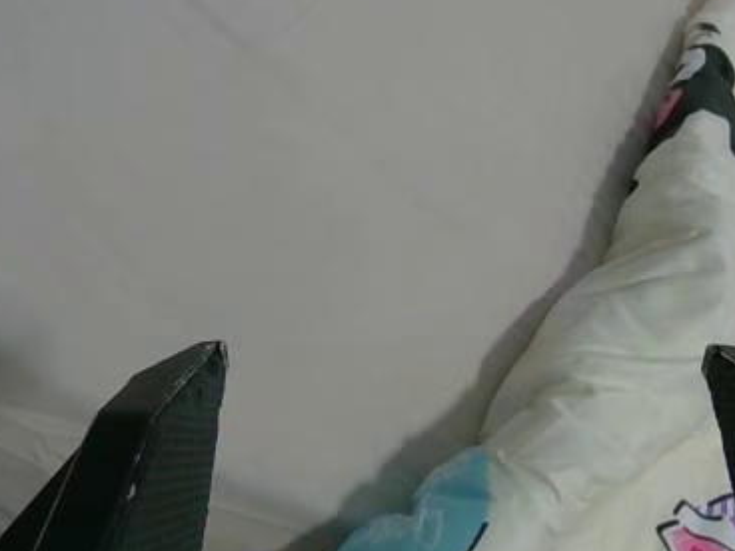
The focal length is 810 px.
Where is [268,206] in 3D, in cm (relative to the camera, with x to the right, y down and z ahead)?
(-4.4, -3.2, 35.5)

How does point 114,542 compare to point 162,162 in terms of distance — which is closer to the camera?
point 114,542

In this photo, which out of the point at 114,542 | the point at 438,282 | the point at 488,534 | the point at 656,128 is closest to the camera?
the point at 114,542

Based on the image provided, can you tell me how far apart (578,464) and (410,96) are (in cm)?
21.5

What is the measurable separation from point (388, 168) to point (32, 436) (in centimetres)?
20.9

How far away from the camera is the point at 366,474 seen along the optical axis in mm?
349

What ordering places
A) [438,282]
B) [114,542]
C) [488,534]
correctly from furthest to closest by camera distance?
[438,282] > [488,534] > [114,542]

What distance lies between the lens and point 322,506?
340 mm

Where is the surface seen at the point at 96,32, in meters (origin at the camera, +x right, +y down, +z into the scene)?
(-0.113, -0.103, 0.328)

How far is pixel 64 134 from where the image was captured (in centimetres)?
30.9

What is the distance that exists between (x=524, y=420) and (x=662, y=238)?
0.547 feet

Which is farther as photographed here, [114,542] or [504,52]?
[504,52]

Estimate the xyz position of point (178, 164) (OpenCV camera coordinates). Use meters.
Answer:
(-0.080, -0.048, 0.334)

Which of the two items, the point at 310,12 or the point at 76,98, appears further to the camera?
the point at 310,12

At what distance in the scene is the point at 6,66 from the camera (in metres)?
0.303

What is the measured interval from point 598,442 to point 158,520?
1.024ft

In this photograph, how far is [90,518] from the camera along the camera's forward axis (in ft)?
0.246

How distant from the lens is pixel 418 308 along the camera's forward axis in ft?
1.278

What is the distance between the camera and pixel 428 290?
15.63 inches

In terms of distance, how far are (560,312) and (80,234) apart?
0.251 meters

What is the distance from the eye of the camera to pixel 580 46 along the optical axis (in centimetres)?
54.9

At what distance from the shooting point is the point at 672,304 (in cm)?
41.6

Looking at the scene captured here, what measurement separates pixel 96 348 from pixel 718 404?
244 mm
